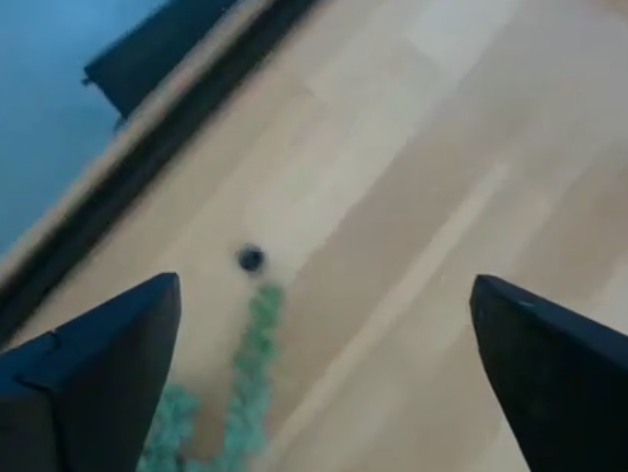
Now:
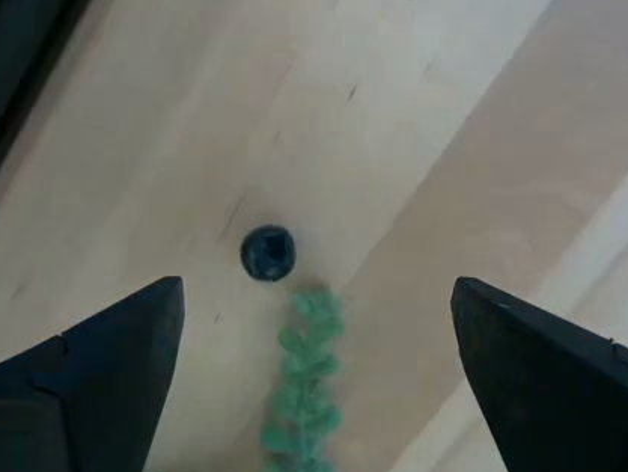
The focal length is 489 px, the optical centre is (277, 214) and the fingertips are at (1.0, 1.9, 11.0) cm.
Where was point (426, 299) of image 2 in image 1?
[346, 285]
